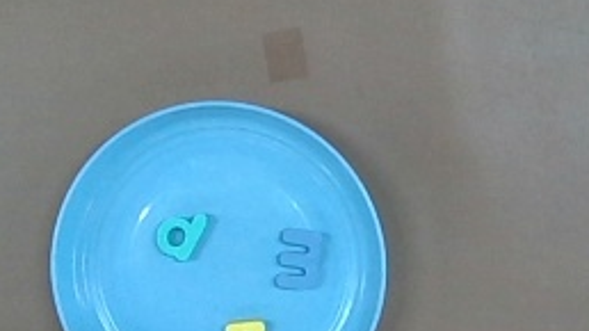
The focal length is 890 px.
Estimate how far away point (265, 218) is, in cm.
53.9
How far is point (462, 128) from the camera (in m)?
0.540
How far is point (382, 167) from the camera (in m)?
0.542
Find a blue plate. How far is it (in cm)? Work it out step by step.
Pixel: (218, 240)
Opposite edges: (53, 268), (384, 268)
Size in the image = 384 - 53 = 331 px
Real size ≈ 19.6 cm
Depth = focal length * real size / size in the image = 890 * 19.6 / 331 = 52.7 cm
